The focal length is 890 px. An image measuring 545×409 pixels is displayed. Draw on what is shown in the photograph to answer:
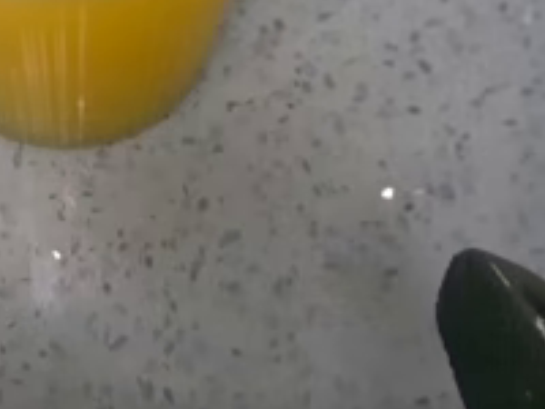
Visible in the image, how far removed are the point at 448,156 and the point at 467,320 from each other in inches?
4.13

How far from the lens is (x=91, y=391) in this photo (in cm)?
18.8

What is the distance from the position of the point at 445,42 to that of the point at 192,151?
7.0cm

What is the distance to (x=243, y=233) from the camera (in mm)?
210

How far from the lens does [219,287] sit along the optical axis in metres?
0.203

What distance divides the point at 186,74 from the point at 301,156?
35 mm

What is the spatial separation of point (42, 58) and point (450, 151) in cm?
10.4

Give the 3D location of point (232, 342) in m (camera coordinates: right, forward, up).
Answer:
(-0.009, 0.199, -0.030)

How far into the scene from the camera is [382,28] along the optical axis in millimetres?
239

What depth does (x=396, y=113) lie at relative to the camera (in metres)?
0.230

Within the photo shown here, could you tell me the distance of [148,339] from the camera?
195 millimetres

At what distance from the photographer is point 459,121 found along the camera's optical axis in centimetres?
23.2

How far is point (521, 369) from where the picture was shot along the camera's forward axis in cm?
11.2

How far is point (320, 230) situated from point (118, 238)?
4.6 centimetres

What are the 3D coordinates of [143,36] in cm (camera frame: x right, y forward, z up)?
(-2.5, 17.2, 3.2)

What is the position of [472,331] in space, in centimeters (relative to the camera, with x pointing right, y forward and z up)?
(2.5, 12.5, -1.7)

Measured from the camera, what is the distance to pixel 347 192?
0.219 meters
